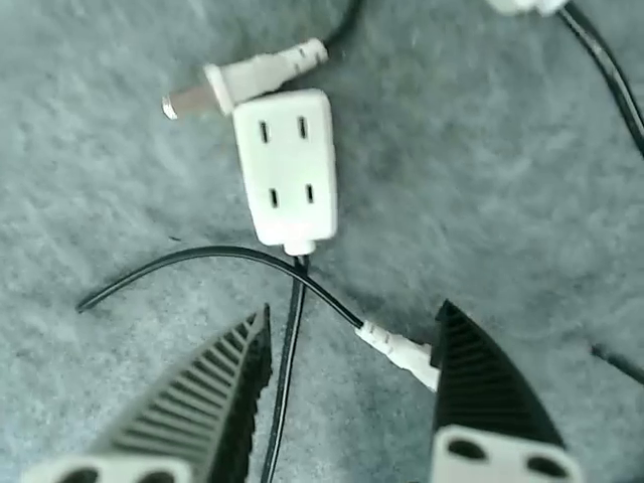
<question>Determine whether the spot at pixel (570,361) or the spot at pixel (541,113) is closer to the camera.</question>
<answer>Going with the spot at pixel (541,113).</answer>
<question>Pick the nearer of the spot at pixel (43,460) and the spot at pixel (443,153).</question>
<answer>That's the spot at pixel (443,153).</answer>
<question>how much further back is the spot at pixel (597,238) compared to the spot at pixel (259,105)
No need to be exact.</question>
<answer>42 mm, approximately.</answer>
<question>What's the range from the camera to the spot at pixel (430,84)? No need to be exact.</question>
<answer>The spot at pixel (430,84) sits about 159 mm away.</answer>
